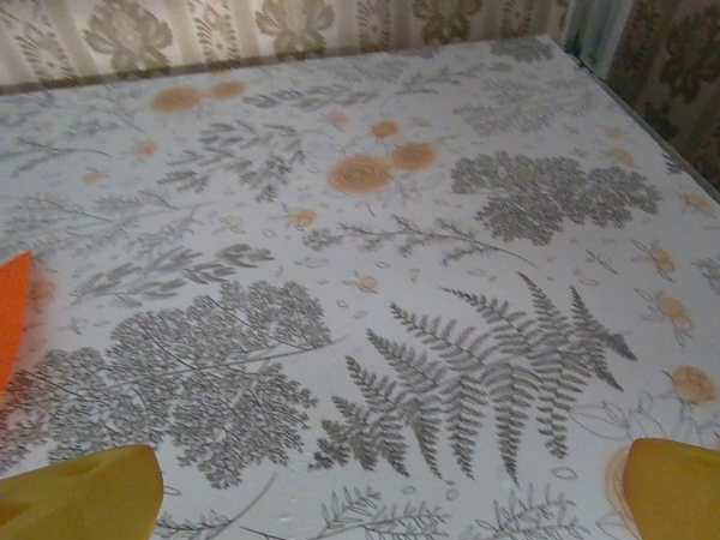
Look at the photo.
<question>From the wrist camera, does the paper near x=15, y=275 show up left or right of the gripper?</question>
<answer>left</answer>
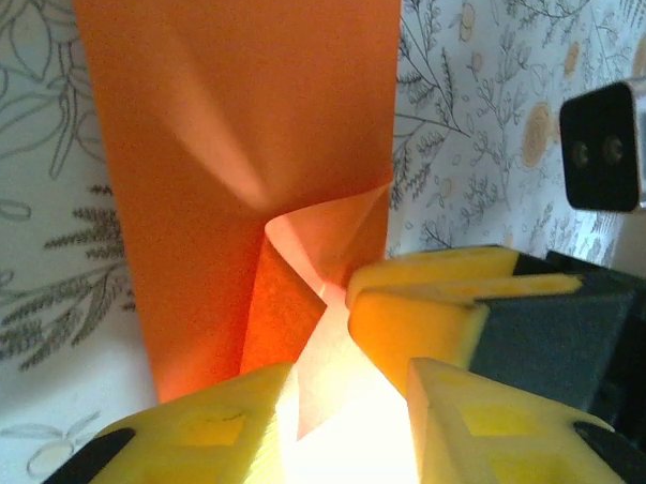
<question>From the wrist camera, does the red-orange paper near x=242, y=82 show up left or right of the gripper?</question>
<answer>left</answer>
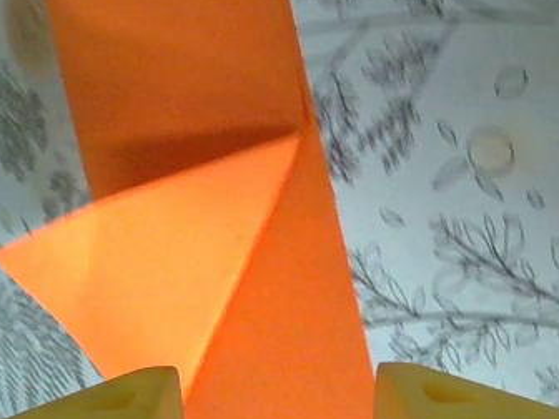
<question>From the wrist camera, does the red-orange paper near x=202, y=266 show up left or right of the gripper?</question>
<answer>left</answer>
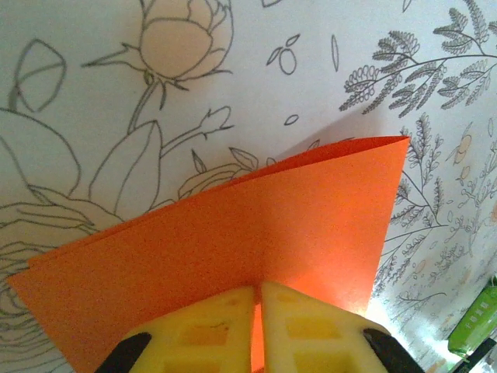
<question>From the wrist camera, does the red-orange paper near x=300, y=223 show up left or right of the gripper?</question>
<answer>right</answer>
